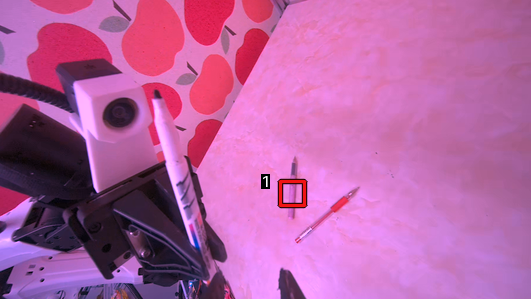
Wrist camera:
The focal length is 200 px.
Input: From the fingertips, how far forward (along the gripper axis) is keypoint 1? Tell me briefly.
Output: Something like 10.6 inches.
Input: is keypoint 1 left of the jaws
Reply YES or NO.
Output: NO
